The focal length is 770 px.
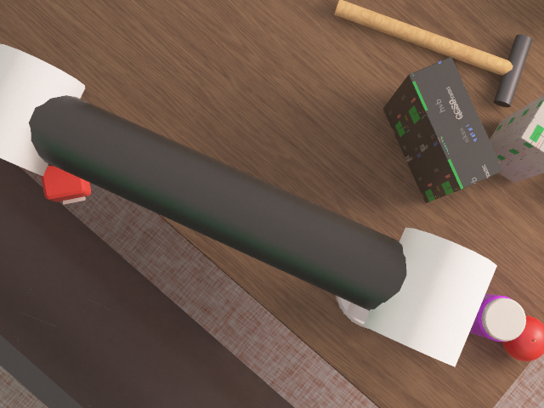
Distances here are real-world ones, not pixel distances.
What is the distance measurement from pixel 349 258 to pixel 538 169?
0.491m

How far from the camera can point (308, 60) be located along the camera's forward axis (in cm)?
119.4

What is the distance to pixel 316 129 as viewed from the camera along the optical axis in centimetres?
118.6

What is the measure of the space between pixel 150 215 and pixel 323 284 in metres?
1.188

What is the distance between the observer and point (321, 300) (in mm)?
1165

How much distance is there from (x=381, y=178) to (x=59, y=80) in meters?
0.585

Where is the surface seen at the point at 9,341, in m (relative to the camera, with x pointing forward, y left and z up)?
(0.709, 0.237, -0.124)

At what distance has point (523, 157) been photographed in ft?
3.431

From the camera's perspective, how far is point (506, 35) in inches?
47.27

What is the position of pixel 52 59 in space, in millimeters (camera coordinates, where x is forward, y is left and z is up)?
(1190, 334, 220)

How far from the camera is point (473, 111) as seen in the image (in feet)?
3.193

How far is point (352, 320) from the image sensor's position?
1131 mm

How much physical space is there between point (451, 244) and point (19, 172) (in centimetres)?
132.7

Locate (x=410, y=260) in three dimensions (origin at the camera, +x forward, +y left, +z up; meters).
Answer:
(0.672, -0.121, -0.049)

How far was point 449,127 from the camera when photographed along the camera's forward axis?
0.971 m

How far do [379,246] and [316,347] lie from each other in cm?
51.1

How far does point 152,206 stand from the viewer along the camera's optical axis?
28.25 inches
